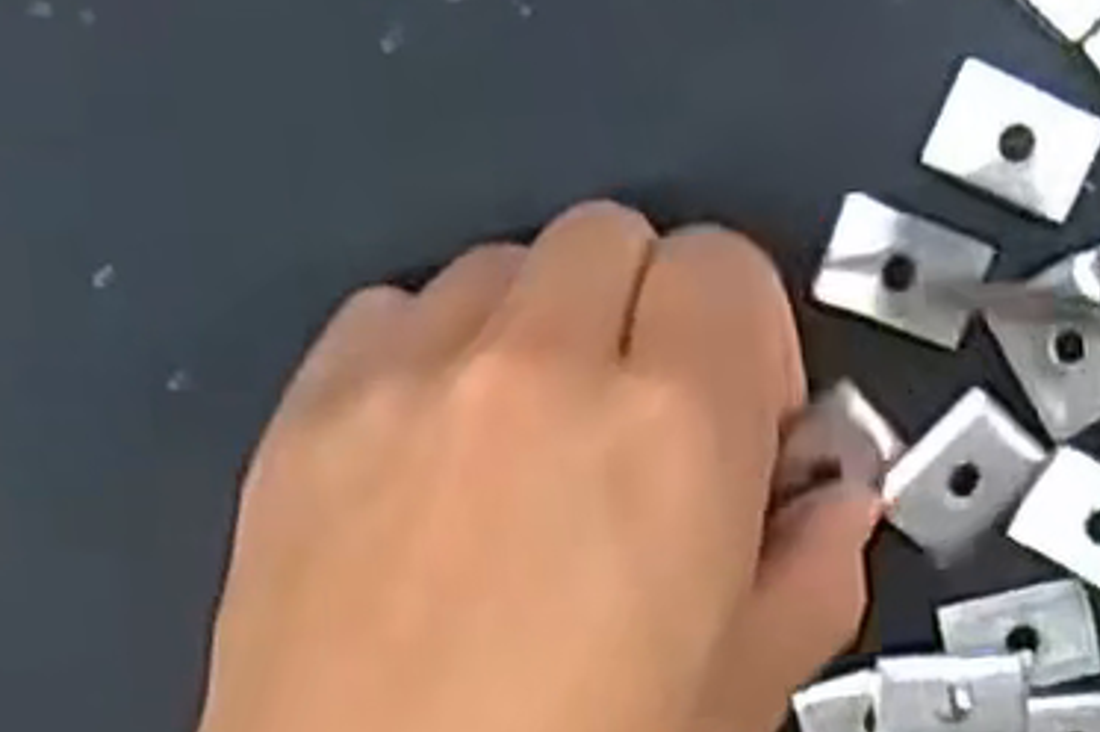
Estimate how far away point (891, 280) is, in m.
0.34
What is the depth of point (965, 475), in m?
0.34
